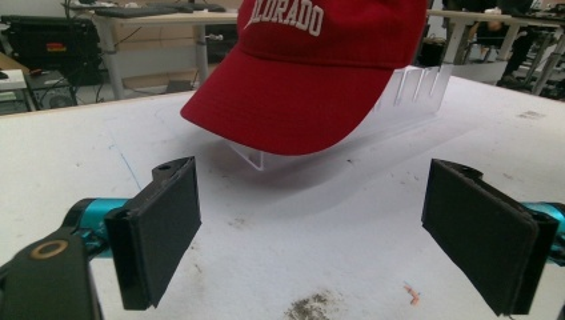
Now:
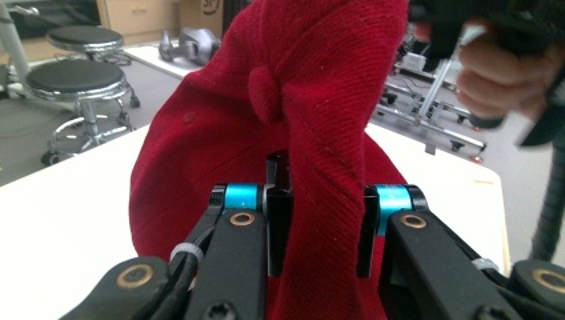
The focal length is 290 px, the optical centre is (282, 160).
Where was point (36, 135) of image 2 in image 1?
hidden
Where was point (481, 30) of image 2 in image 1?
out of view
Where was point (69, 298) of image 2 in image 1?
hidden
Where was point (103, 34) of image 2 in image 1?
hidden
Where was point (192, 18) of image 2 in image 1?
hidden
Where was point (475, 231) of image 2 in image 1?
out of view
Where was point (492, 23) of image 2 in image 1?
out of view
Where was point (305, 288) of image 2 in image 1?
out of view
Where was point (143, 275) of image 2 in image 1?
on the gripper
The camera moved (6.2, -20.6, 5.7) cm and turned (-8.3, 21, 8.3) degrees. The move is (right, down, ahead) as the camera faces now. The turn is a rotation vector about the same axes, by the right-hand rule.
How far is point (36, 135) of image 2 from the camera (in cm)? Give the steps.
In image 1: hidden, so can't triangulate
Estimated depth ≈ 142.0 cm
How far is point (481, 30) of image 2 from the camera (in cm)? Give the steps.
In image 1: out of view, so can't triangulate
Estimated depth ≈ 16.9 cm
